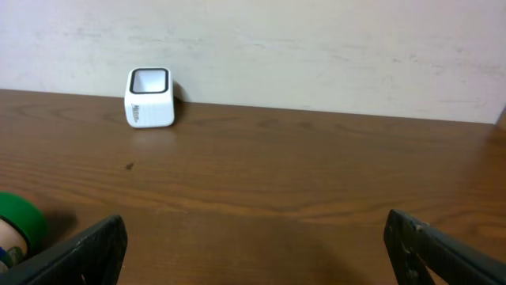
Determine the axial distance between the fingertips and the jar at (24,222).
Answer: 4.4 inches.
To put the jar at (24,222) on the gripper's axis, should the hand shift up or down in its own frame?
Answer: Down.
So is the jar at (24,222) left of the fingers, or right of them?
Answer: Left.
